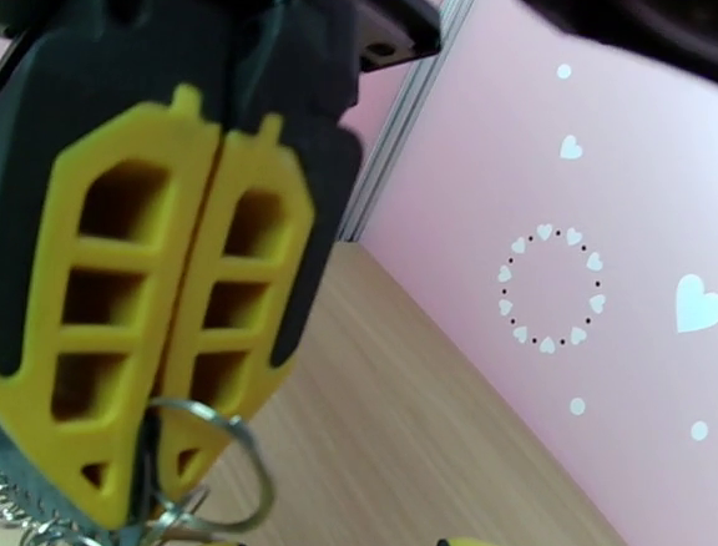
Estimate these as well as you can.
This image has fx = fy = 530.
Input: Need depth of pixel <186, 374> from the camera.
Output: around 70 millimetres
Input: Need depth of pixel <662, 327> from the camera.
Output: around 545 millimetres
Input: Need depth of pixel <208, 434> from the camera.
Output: around 77 millimetres
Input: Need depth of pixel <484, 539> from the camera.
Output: around 454 millimetres
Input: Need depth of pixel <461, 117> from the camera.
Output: around 810 millimetres
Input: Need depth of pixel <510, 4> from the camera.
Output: around 738 millimetres
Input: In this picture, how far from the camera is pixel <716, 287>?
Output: around 494 millimetres
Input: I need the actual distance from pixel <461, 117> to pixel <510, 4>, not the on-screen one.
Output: around 217 millimetres
